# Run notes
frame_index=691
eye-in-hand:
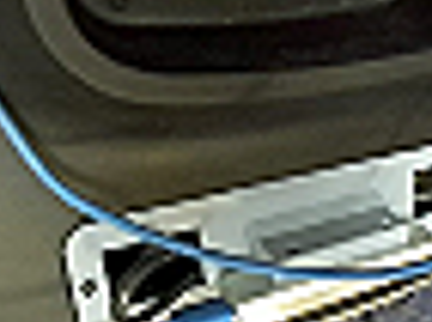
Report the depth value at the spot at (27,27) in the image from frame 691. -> 189 mm.
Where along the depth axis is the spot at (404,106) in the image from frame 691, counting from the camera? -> 254 mm.
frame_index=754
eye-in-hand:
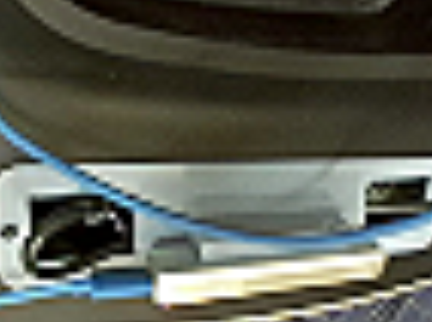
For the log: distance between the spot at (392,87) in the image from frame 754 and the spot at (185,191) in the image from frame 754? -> 108 mm.
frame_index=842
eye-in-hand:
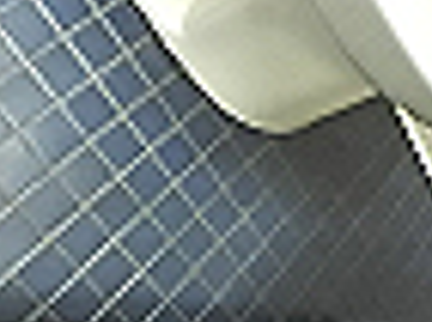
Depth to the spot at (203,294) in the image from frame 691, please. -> 238 mm.
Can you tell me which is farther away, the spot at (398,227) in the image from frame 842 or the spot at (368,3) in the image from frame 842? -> The spot at (398,227) in the image from frame 842.
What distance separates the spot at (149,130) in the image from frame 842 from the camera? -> 677 mm.
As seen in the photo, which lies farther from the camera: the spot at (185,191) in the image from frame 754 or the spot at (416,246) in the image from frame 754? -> The spot at (416,246) in the image from frame 754.
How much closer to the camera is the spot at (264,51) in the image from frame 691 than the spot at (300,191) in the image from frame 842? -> 563 mm.
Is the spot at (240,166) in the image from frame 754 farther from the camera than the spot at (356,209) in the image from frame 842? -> No.
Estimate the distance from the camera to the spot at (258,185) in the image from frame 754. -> 249 mm.
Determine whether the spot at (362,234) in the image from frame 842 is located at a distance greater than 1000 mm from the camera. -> No.
